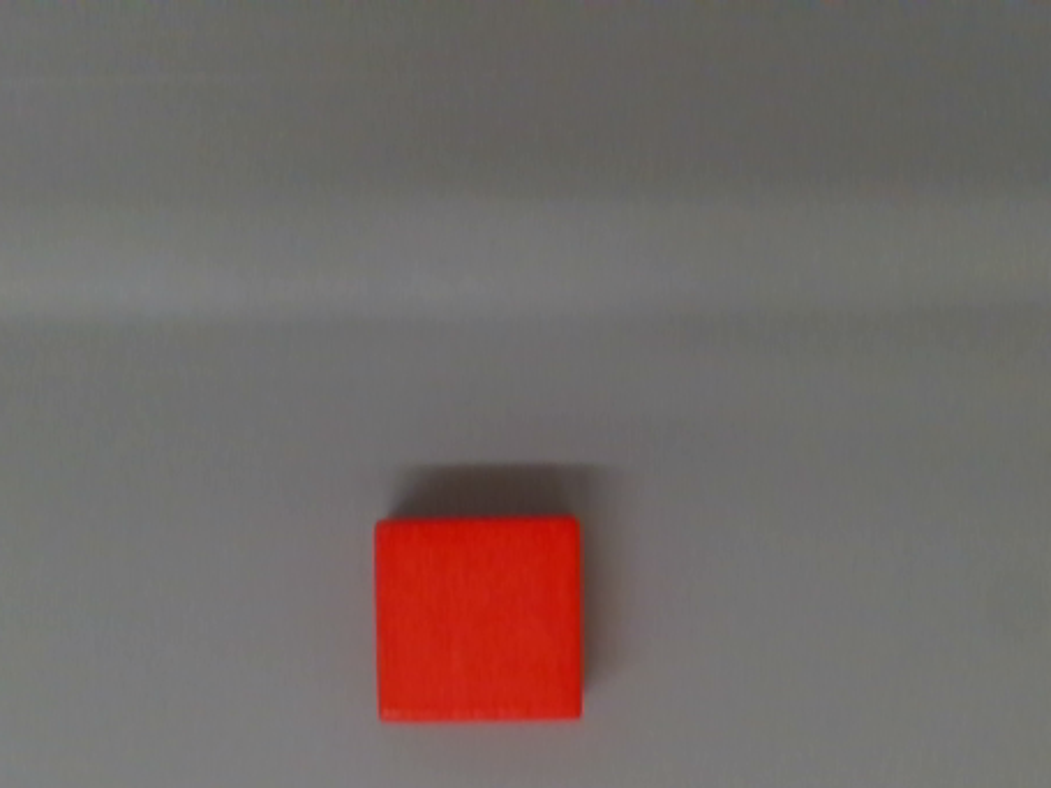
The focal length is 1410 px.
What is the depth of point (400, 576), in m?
0.307
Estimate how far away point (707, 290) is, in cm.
32.1
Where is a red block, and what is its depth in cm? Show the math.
Pixel: (476, 595)
Edges: (376, 622), (579, 618)
Size in the image = √((579 − 376)² + (622 − 618)²) = 203 px
Physical size ≈ 4.4 cm
Depth = focal length × physical size / size in the image = 1410 × 4.4 / 203 = 30.6 cm
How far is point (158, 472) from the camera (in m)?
0.326
